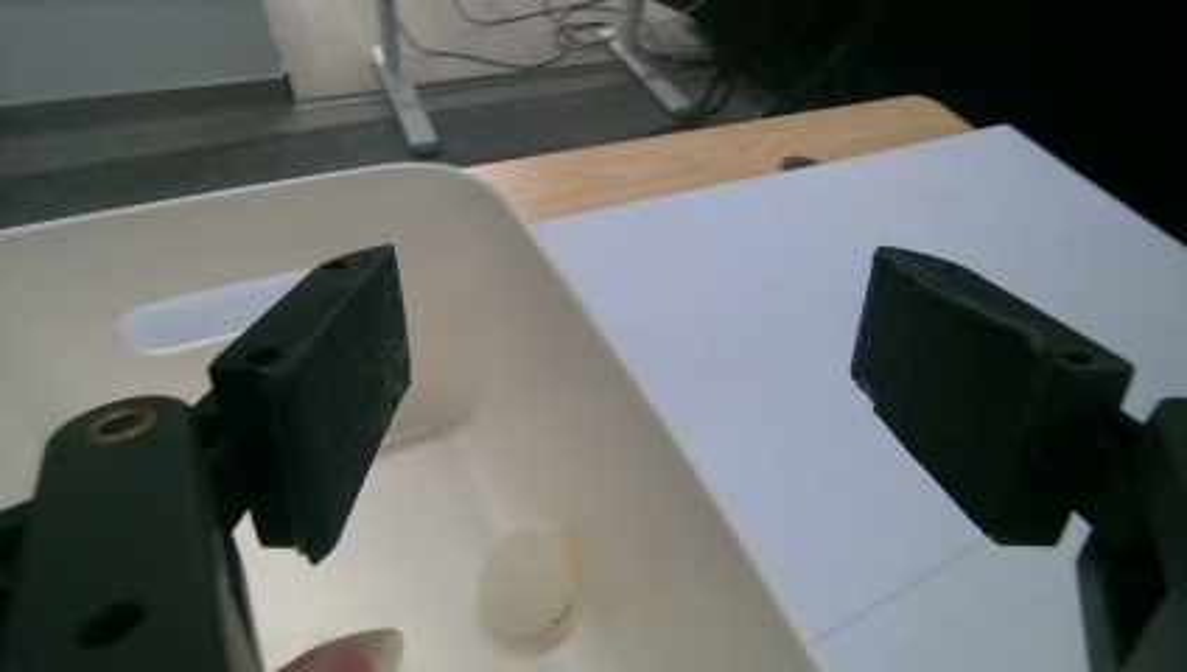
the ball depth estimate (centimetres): 24.3
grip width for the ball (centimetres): 3.9
